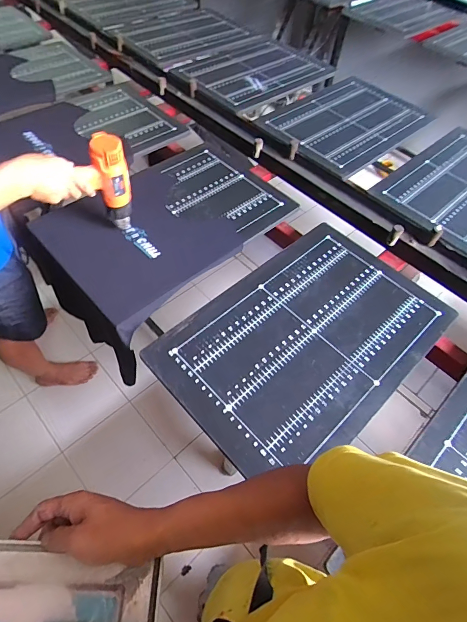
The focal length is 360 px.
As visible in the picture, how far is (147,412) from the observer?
1.403 m

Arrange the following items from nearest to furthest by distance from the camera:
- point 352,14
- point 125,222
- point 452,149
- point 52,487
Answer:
point 125,222
point 452,149
point 52,487
point 352,14

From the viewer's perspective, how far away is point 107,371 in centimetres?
149.1

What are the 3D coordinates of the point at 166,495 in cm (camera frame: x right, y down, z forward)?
(-24.2, 66.6, 129.3)

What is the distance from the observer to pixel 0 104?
1.156m

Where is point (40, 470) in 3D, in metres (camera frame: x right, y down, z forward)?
(-0.694, 0.573, 1.291)

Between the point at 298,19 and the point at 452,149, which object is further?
the point at 298,19

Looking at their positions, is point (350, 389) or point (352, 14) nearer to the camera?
point (350, 389)

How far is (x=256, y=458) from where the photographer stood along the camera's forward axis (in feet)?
1.997

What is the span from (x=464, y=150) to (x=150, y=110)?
0.989 metres

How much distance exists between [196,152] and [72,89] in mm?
538

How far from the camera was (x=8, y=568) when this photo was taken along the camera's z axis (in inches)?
13.66

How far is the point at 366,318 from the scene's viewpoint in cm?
77.2

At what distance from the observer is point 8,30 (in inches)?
55.86

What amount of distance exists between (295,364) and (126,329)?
0.359 meters

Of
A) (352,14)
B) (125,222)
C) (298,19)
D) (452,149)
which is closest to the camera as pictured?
(125,222)

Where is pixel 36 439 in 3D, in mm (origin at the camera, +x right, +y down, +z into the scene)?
(-736, 482, 1339)

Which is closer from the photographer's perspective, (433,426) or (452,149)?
(433,426)

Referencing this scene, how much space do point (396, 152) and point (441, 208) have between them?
129.3cm

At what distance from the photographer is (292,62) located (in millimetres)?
1422

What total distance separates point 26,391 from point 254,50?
5.477ft

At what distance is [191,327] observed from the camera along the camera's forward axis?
2.446 ft

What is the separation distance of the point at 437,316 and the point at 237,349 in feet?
1.462
